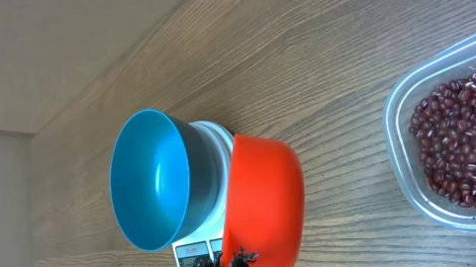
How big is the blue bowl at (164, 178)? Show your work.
Actual span ≈ 15.7 cm
Opposite edges: (164, 114), (164, 246)
Span in the image = 246 - 114 = 132 px
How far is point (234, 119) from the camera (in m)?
0.426
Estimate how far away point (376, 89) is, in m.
0.304
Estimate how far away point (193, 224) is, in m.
0.352
